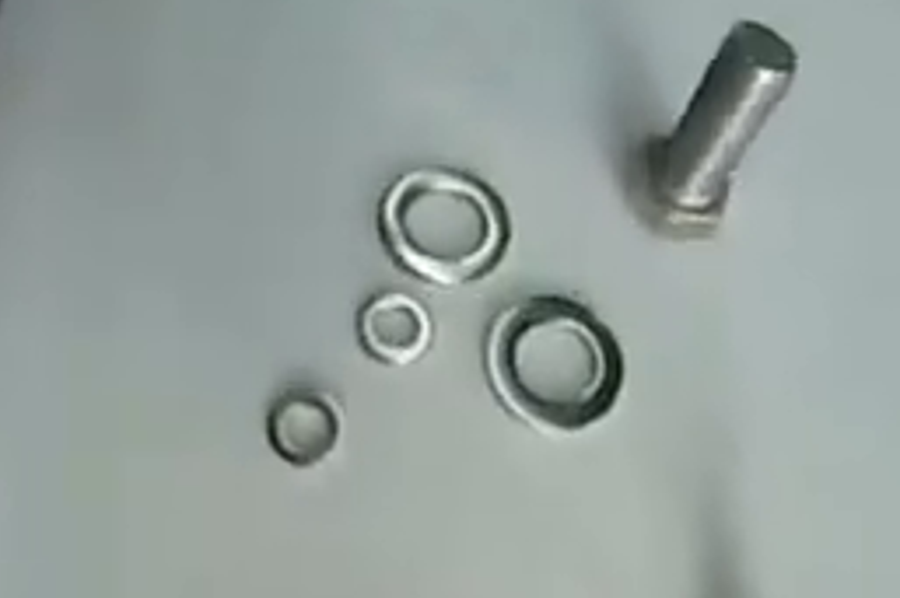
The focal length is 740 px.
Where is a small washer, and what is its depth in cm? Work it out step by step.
Position in the image: (425, 183)
Endpoints: (379, 227), (509, 227)
Size in pixels = 509 − 379 = 130 px
Physical size ≈ 3.5 cm
Distance from the camera = focal length × physical size ÷ size in pixels = 740 × 3.5 ÷ 130 = 19.9 cm
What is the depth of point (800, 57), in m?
0.232
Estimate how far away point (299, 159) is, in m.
0.205
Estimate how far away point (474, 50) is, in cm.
22.2
